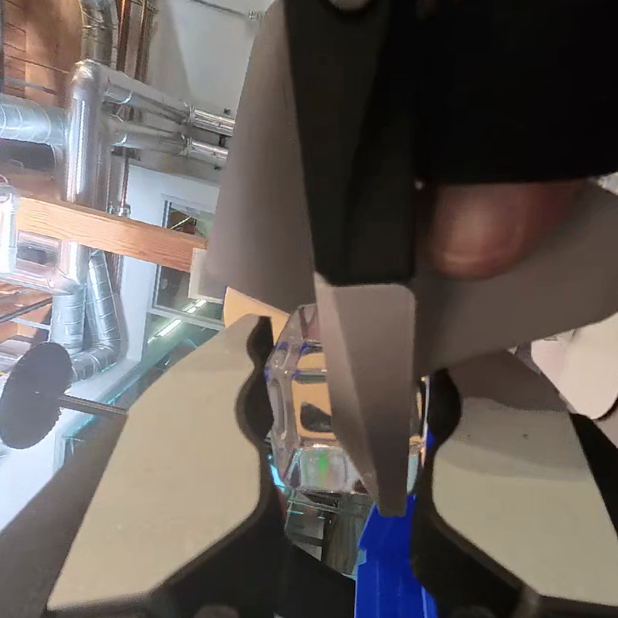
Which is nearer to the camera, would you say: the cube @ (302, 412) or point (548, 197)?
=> The nearer one is point (548, 197).
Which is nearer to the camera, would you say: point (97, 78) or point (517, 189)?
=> The nearer one is point (517, 189).
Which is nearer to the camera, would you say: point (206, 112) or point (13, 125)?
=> The nearer one is point (13, 125).
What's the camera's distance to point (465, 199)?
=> Somewhere near 7.1 cm.
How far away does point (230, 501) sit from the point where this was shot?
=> About 7.2 cm.
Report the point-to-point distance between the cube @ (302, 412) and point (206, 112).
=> roughly 457.8 cm
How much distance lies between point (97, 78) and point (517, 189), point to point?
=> Somewhere around 333.3 cm.
